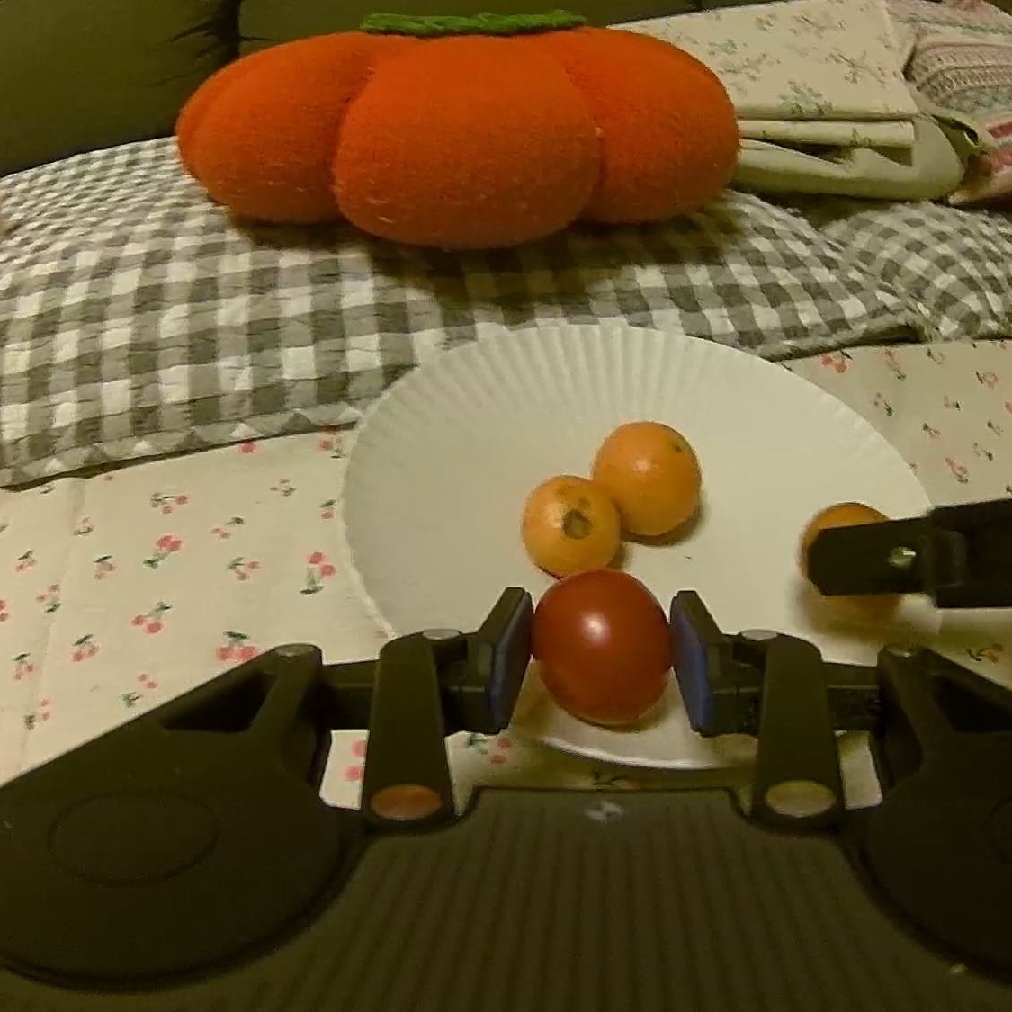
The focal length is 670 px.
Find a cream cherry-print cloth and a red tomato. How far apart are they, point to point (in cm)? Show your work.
Cream cherry-print cloth: pixel (63, 607), depth ≈ 19.3 cm
Red tomato: pixel (598, 628), depth ≈ 13.7 cm
Difference in the image plane ≈ 21.0 cm
Depth difference = 19.3 - 13.7 = 5.6 cm
Total distance = √(difference in the image plane² + depth difference²) = √(21.0² + 5.6²) = 21.7 cm
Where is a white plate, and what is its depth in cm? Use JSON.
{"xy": [448, 453], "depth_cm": 24.2}
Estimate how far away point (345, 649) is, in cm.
20.0
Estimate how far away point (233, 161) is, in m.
0.271
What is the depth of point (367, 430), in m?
0.224
